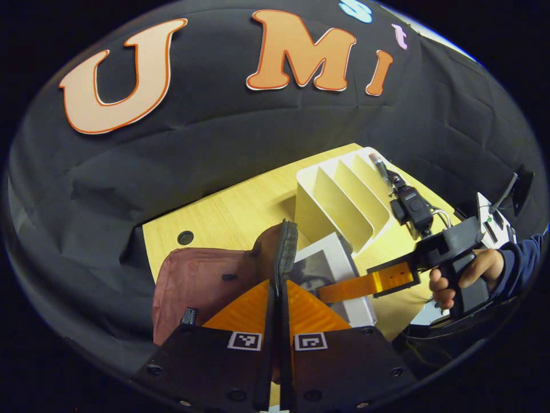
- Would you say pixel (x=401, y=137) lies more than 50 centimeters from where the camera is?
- Yes.
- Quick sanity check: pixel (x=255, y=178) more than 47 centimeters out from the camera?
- Yes.
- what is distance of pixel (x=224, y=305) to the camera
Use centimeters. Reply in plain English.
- Maybe 31.6 centimeters.
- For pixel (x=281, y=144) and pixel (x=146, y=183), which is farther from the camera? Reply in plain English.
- The farther one is pixel (x=281, y=144).
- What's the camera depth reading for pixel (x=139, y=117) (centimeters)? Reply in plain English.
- 26.0 centimeters, roughly.
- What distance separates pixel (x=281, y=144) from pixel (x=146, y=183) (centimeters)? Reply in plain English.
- ~45.3 centimeters
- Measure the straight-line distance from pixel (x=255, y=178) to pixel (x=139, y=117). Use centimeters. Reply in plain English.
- It's about 49.9 centimeters.
